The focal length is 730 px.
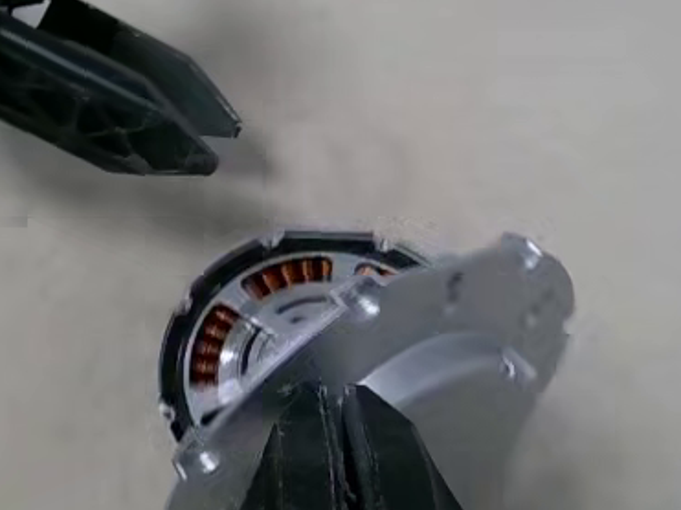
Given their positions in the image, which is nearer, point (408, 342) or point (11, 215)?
point (408, 342)

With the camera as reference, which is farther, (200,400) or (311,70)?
(311,70)

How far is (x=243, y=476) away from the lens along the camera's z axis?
10.1cm

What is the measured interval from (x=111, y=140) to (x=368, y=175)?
0.338ft

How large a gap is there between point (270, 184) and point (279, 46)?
0.070 metres

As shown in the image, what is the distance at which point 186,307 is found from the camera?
0.618ft

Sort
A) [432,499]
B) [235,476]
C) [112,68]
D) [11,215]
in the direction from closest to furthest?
[432,499]
[235,476]
[112,68]
[11,215]

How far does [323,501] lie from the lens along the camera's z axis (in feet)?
0.235

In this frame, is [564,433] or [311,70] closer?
[564,433]

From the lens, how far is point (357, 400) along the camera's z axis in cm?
9.1

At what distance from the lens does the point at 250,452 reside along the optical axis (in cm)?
10.0

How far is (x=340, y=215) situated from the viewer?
24.7 cm

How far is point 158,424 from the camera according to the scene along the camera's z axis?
20.2 centimetres

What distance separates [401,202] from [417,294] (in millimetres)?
147

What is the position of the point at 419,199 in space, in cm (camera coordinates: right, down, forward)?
(2.6, -1.9, 25.2)

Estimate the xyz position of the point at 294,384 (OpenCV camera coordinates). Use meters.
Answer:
(-0.006, 0.018, 0.099)

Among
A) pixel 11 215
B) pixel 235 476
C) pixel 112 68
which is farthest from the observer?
pixel 11 215

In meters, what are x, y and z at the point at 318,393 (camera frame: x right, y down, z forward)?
(-0.003, 0.018, 0.094)

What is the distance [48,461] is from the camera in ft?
0.627

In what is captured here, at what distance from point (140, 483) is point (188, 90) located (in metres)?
0.116

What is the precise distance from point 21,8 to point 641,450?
21.2 cm

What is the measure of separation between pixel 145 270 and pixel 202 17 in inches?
4.90

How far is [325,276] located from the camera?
0.195m
